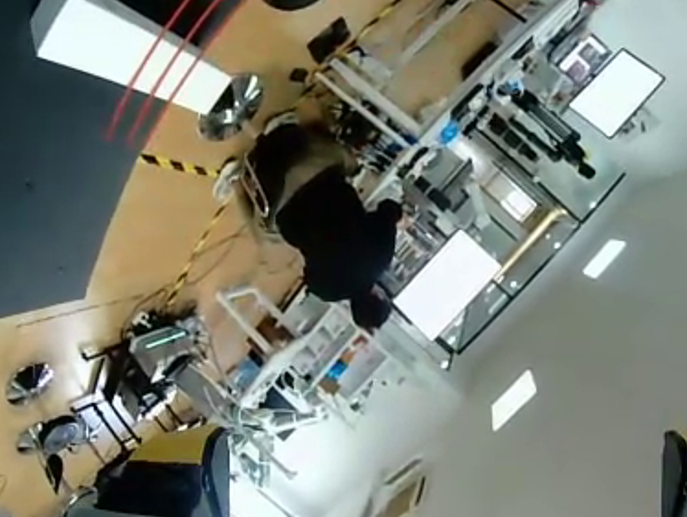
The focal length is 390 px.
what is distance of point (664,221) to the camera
about 3.01 meters

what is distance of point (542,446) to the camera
about 2.25 meters

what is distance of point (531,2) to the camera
about 2.98 meters

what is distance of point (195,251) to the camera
about 2.43 meters

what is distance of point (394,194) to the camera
about 2.05 meters

